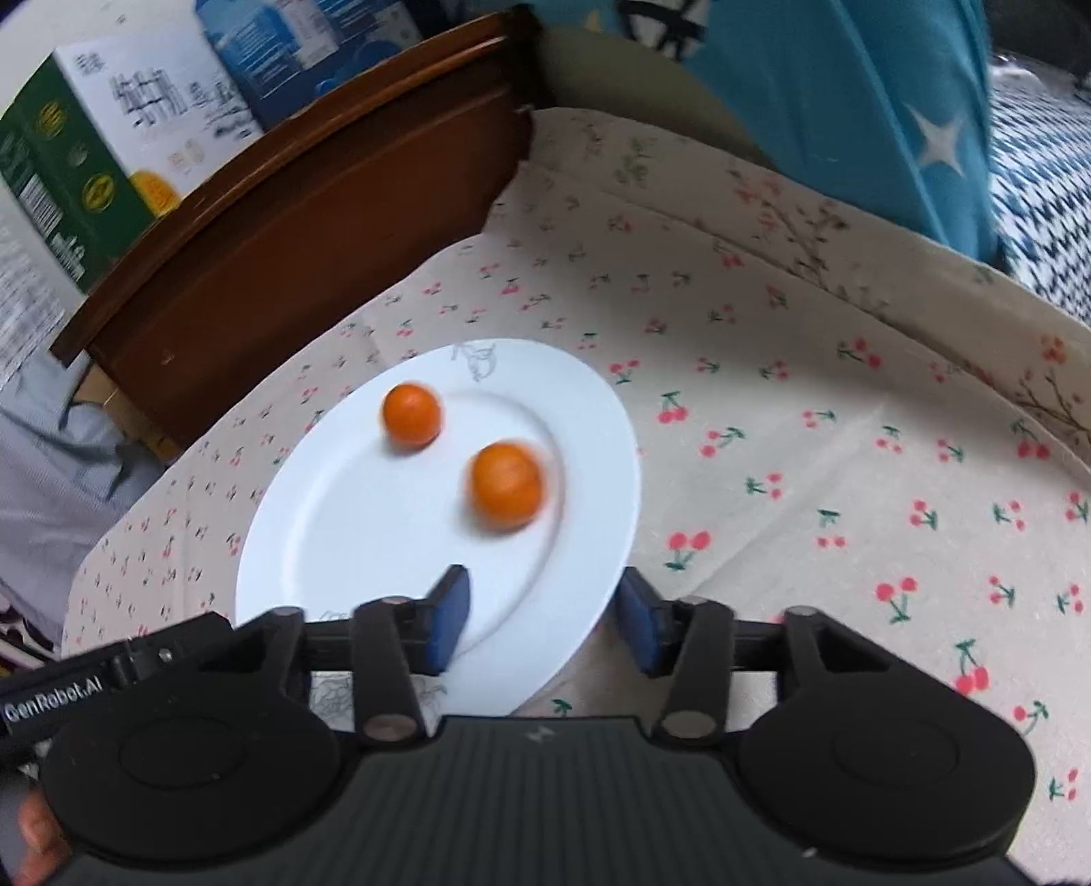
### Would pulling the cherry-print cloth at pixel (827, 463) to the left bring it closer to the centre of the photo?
yes

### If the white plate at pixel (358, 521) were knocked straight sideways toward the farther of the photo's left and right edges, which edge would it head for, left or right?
right

